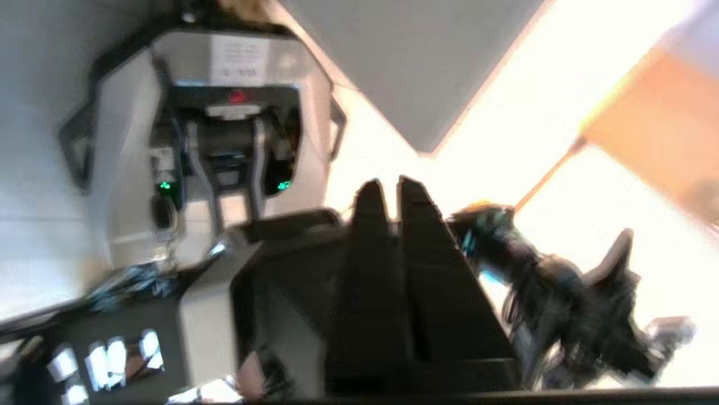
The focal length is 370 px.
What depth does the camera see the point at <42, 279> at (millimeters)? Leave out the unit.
1129
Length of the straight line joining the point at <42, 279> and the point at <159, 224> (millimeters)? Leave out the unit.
627
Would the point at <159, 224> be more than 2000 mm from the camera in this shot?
no
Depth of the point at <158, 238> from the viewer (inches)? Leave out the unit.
34.4
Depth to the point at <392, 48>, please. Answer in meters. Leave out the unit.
0.258
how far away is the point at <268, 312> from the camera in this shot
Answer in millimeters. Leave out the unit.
434
